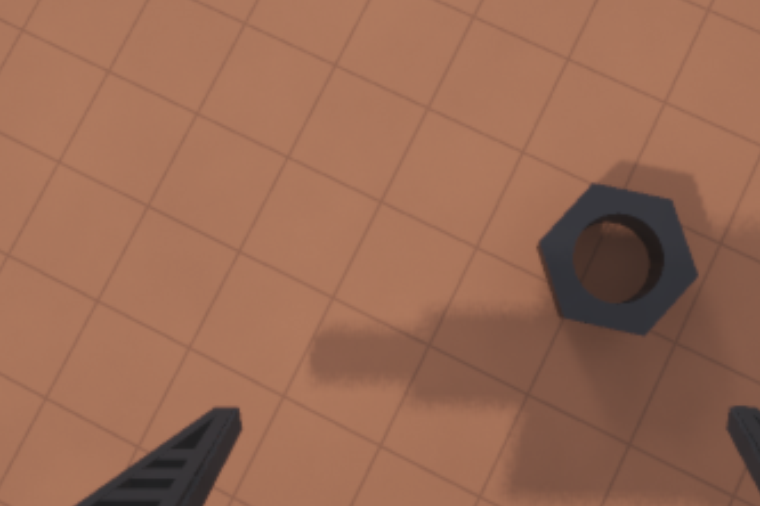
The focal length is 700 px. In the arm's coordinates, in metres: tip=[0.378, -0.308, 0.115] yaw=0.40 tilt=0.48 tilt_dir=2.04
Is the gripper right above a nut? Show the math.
Nut: pixel (656, 240)
Spot straight below the gripper: (486, 402)
Error right in the image ~ 0.041 m
Error up in the image ~ 0.039 m
Image right, in the arm's axes = (cos(yaw), sin(yaw)) = (cos(0.40), sin(0.40)) = (0.921, 0.389)
Image up, in the arm's axes = (-sin(yaw), cos(yaw)) = (-0.389, 0.921)
Move = error right * image right + error up * image up = 0.041 * (0.921, 0.389) + 0.039 * (-0.389, 0.921) = (0.023, 0.052) m
Goal = tip + move = (0.378, -0.308) + (0.023, 0.052) = (0.401, -0.256) m
Length of the move = sqrt(0.023**2 + 0.052**2) = 0.057 m
Lined up (within 0.02 m)? 0.057 >= 0.02, so no
